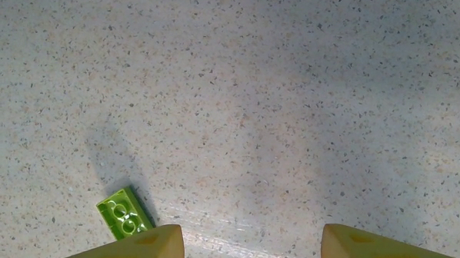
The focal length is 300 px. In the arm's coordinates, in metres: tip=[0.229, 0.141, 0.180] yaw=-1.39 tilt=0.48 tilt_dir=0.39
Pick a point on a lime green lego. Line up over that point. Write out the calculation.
Lime green lego: pixel (125, 217)
Going straight down, the gripper lands at: (272, 170)
Offset right in the image ≈ -0.133 m
Offset up in the image ≈ -0.044 m
Image right, in the arm's axes = (cos(yaw), sin(yaw)) = (cos(-1.39), sin(-1.39)) = (0.180, -0.984)
Image up, in the arm's axes = (-sin(yaw), cos(yaw)) = (0.984, 0.180)
Move = offset right * image right + offset up * image up = -0.133 * (0.180, -0.984) + (-0.044) * (0.984, 0.180) = (-0.067, 0.123) m
Goal = tip + move = (0.229, 0.141) + (-0.067, 0.123) = (0.162, 0.264) m
Distance to move = sqrt((-0.067)^2 + 0.123^2) = 0.140 m
Already lined up (within 0.02 m)? 0.140 >= 0.02, so no
